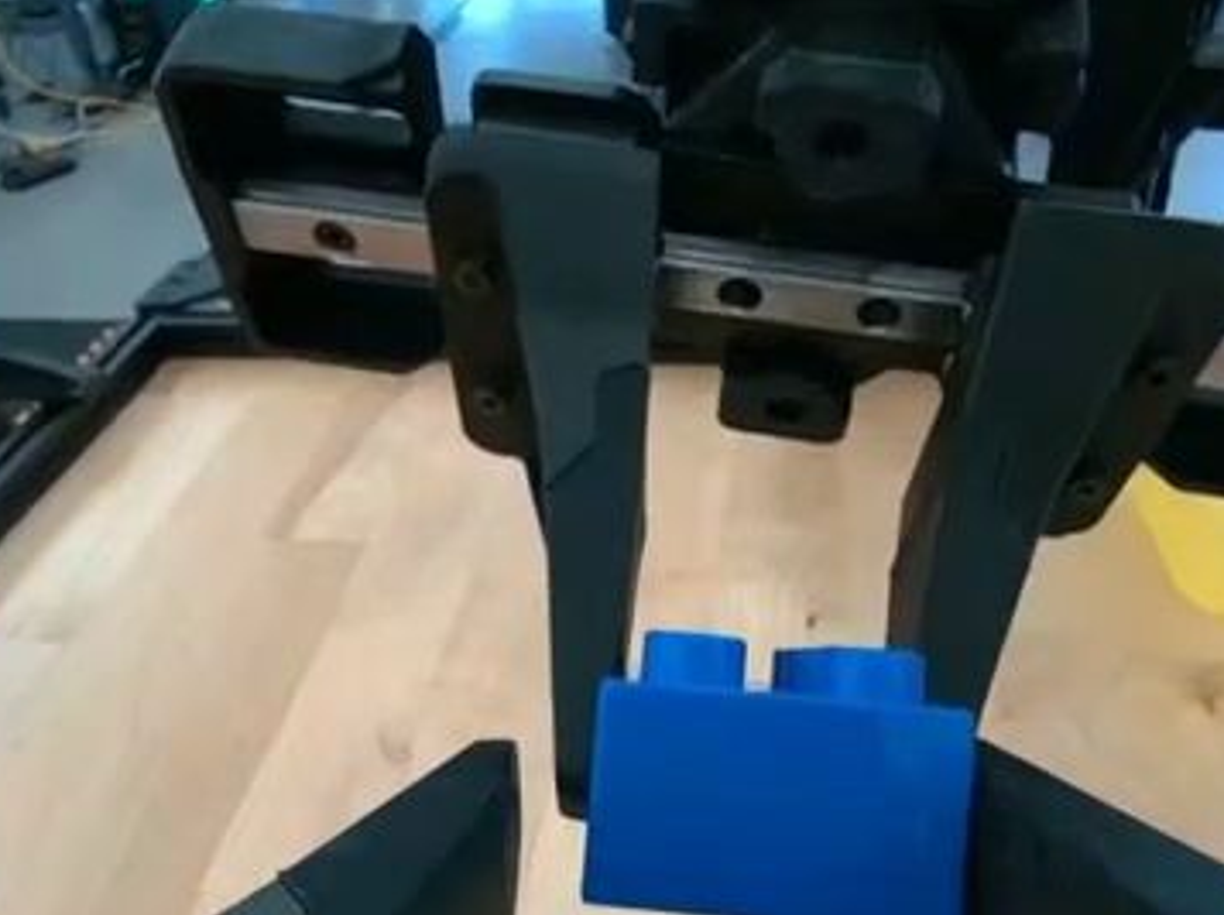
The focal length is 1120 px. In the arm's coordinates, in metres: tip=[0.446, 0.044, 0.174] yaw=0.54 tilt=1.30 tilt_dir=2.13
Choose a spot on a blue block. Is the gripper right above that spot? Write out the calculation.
Blue block: at (783, 793)
Spot straight below the gripper: (722, 806)
Error right in the picture: about 0.005 m
Error up in the picture: about -0.009 m
Picture right, in the arm's axes = (cos(yaw), sin(yaw)) = (cos(0.54), sin(0.54)) = (0.858, 0.514)
Picture up, in the arm's axes = (-sin(yaw), cos(yaw)) = (-0.514, 0.858)
Move = error right * picture right + error up * picture up = 0.005 * (0.858, 0.514) + (-0.009) * (-0.514, 0.858) = (0.009, -0.005) m
New position = tip + move = (0.446, 0.044) + (0.009, -0.005) = (0.455, 0.039) m
Length of the move = sqrt(0.009^2 + (-0.005)^2) = 0.010 m
Lined up (within 0.02 m)? 0.010 < 0.02, so yes
